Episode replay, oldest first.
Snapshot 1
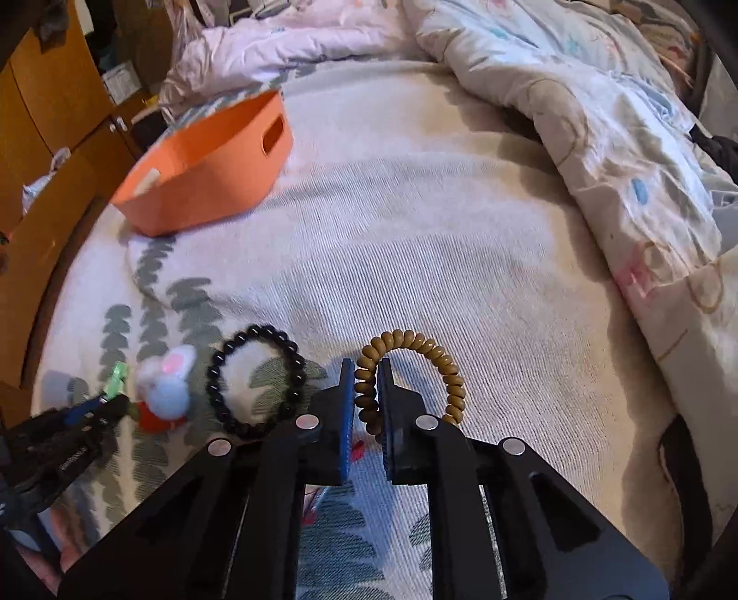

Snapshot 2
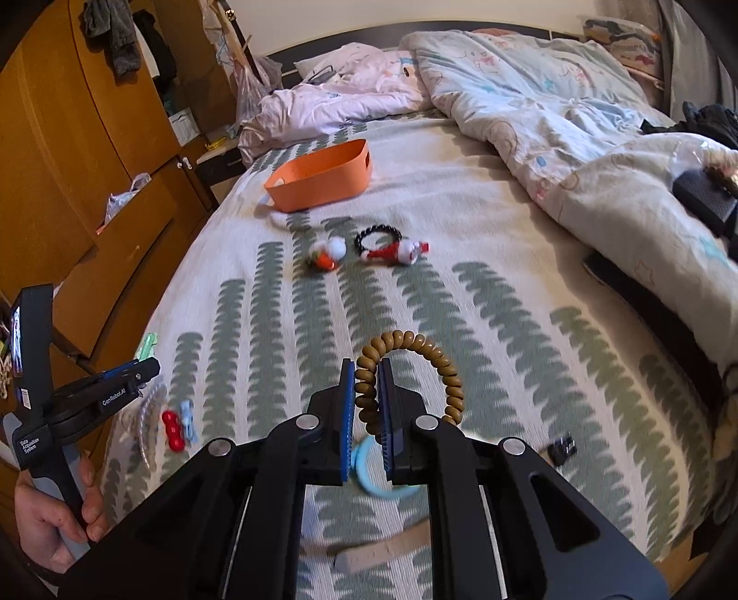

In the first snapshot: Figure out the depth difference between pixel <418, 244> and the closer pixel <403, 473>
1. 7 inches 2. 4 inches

2

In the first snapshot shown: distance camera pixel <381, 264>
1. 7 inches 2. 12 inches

1

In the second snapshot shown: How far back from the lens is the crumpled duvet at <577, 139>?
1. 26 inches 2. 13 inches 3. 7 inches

2

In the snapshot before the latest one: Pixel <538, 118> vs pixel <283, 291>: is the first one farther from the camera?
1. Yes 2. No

1

